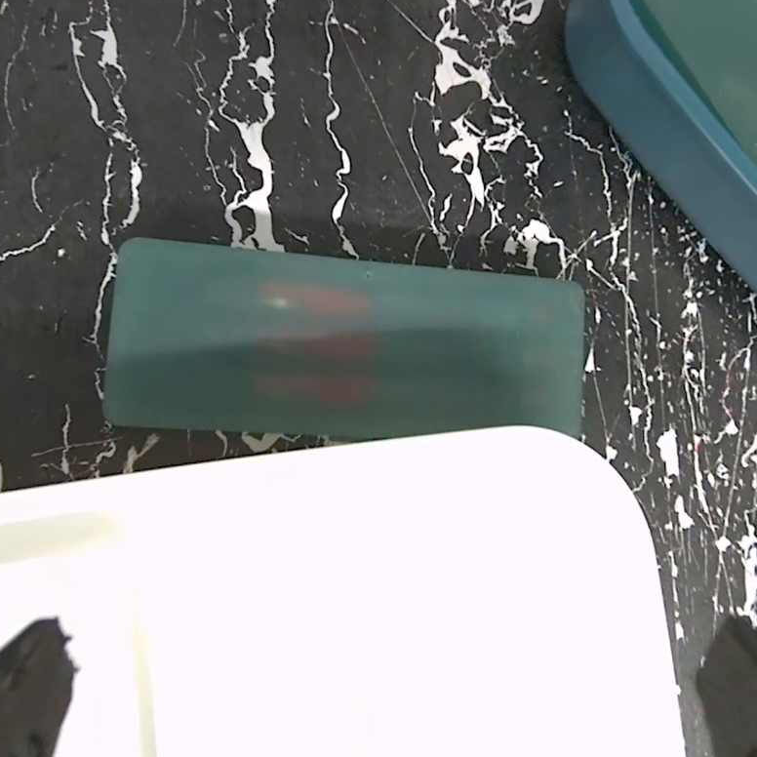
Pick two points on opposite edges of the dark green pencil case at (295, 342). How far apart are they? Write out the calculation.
Actual span ≈ 19.6 cm
Opposite edges: (105, 330), (583, 362)
Span in the image = √((583 - 105)² + (362 - 330)²) = 479 px
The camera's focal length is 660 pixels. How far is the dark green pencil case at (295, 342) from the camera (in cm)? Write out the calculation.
Depth = focal length · actual span / span in the image = 660 · 19.6 / 479 = 27.0 cm
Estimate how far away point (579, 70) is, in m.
0.286
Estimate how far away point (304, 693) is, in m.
0.257
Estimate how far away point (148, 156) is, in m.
0.280
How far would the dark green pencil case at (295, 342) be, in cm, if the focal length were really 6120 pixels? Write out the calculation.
Depth = focal length · actual span / span in the image = 6120 · 19.6 / 479 = 250.4 cm
